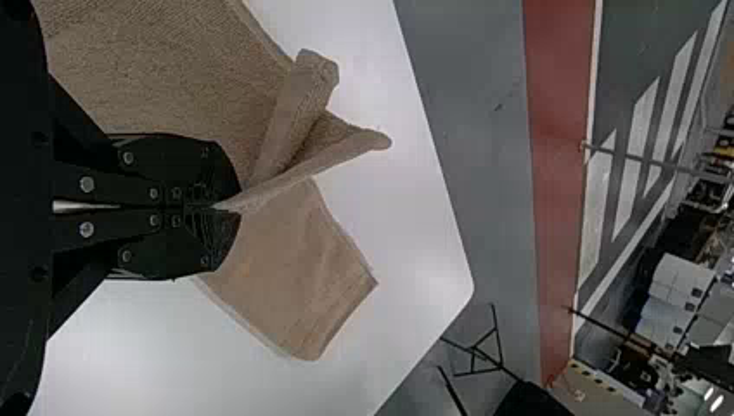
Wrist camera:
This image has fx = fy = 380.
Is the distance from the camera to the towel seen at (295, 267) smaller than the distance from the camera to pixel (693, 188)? Yes
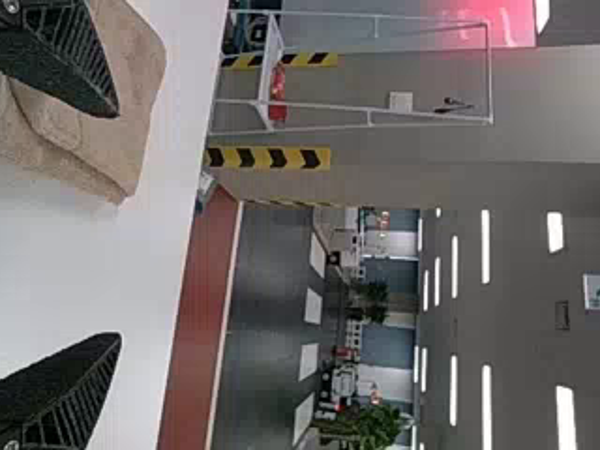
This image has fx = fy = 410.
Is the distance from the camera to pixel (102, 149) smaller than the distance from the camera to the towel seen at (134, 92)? Yes
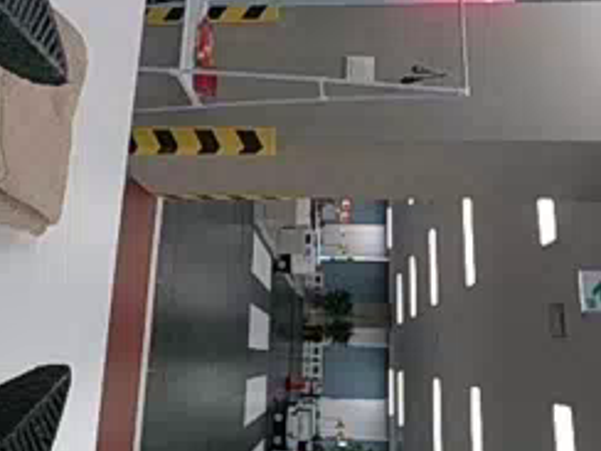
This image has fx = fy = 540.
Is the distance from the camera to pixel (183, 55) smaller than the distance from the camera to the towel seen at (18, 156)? No
